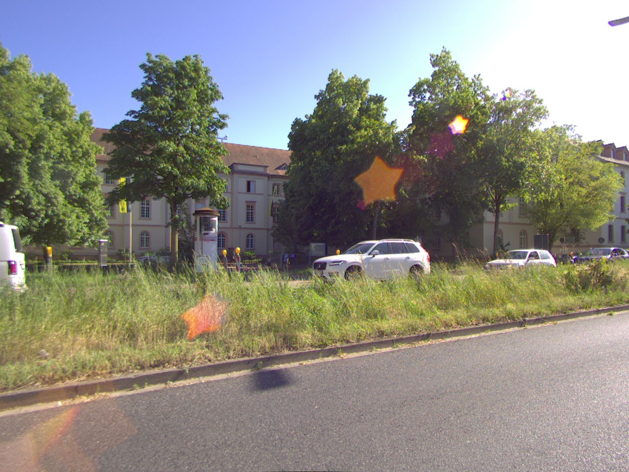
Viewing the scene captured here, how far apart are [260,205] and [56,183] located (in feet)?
88.2

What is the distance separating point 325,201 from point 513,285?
25270mm

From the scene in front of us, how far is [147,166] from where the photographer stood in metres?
22.2

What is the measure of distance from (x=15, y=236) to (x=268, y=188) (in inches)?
2009

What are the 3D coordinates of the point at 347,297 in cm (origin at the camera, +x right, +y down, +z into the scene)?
(59, 105, 691)

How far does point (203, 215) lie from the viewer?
78.1 ft

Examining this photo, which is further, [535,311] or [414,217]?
[414,217]

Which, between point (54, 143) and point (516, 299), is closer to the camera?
point (516, 299)

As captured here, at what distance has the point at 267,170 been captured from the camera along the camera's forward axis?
59248mm

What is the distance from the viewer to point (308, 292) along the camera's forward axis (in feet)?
22.7

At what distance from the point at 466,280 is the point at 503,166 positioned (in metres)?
23.5

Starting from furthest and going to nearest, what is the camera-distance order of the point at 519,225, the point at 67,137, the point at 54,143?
1. the point at 519,225
2. the point at 67,137
3. the point at 54,143

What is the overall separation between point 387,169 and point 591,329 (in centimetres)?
2090

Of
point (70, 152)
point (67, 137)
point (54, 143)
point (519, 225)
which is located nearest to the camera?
point (54, 143)

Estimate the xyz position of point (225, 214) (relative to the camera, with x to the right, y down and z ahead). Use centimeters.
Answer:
(-1295, -307, 5659)

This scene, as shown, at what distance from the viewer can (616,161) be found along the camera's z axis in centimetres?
5600

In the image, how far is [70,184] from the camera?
38124 millimetres

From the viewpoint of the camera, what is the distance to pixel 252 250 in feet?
180

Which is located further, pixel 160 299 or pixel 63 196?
pixel 63 196

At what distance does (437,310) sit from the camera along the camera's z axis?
675 centimetres

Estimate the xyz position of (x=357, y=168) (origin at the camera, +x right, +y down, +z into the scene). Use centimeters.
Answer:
(317, -477, 2845)

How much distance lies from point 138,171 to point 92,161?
84.5ft

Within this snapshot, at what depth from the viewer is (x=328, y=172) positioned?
101 ft
